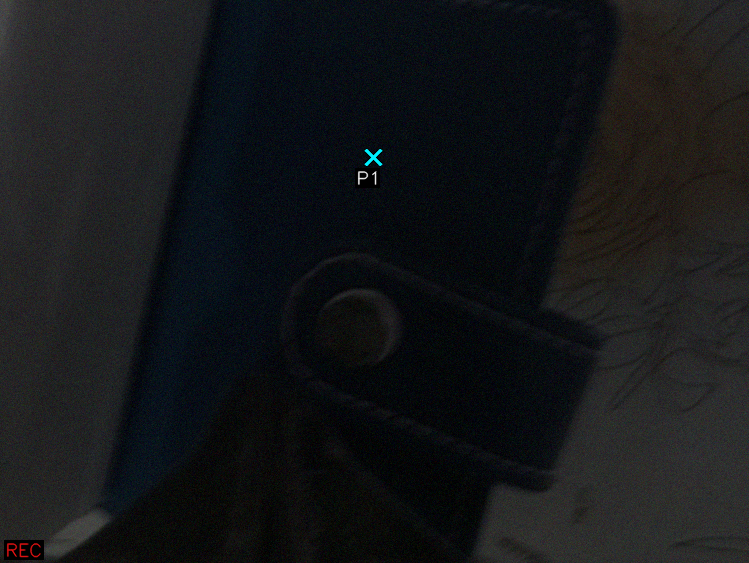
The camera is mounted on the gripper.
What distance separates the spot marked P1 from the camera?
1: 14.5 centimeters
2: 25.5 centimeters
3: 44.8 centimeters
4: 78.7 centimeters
1
